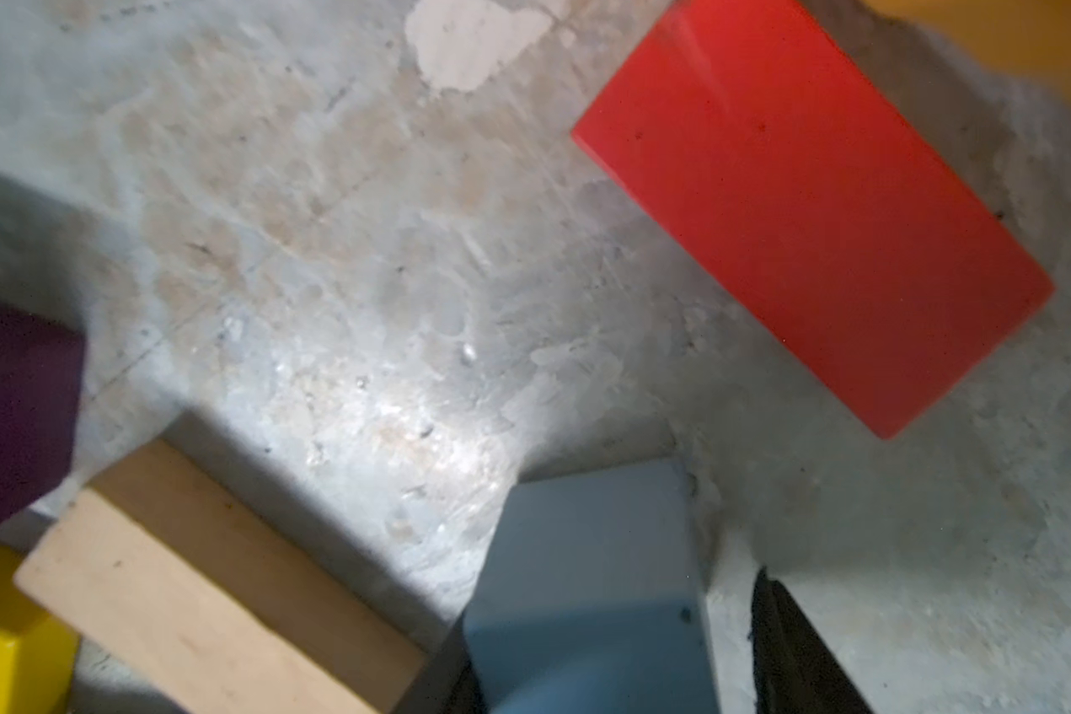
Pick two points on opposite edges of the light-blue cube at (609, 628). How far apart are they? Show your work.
Actual size ≈ 3.1 cm
Opposite edges: (467, 649), (705, 615)
Size in the image = √((705 - 467)² + (649 - 615)²) = 240 px
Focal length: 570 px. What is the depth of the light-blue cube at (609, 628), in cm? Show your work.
Depth = focal length × actual size / size in the image = 570 × 3.1 / 240 = 7.4 cm
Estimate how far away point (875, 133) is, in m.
0.072
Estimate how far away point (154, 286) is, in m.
0.093
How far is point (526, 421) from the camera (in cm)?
9.8
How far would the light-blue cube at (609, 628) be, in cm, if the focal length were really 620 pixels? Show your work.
Depth = focal length × actual size / size in the image = 620 × 3.1 / 240 = 8.0 cm
